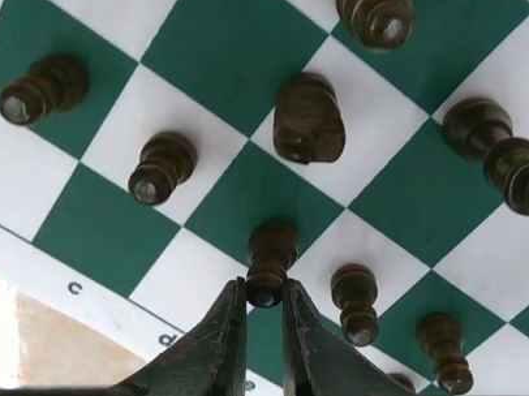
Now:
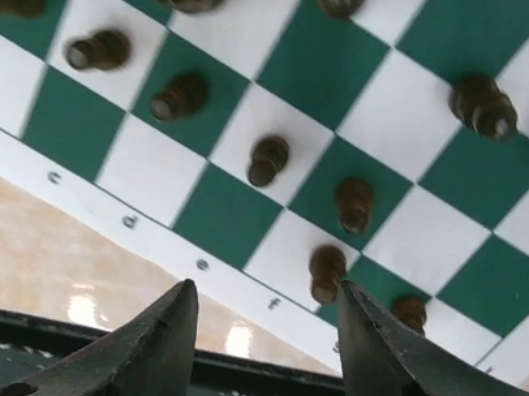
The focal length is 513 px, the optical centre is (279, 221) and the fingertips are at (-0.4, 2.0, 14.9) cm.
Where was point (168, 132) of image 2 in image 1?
[231, 251]
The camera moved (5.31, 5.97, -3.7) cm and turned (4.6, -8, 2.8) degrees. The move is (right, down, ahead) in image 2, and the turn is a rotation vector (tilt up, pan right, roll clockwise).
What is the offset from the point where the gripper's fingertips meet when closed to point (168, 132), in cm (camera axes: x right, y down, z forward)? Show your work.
Match in image 1: (231, 251)
Lens distortion: small
With the camera's turn undone = (231, 251) rotated by (-4.6, 8, -2.8) degrees = (305, 293)
Shift in y = 293 - 132 = 161 px
Pixels from centre = 293 - 221 = 72 px
Depth = (focal length * move down - pixels from centre * move ahead) / shift = (513 * 5.97 - 72 * (-3.7)) / 161 = (3062.61 - (-266.4)) / 161 = 3329.01 / 161 = 20.7 cm
Right of the camera = (x - centre x) * depth / focal length = (168 - 279) * 20.7 / 513 = -4.5 cm
Down from the camera = (y - centre y) * depth / focal length = (132 - 221) * 20.7 / 513 = -3.6 cm
Offset = (right, down, depth) - fingertips = (-4.5, -3.6, 20.7) - (-0.4, 2.0, 14.9) = (-4.1, -5.6, 5.8) cm
Is that point where the fingertips would close? no
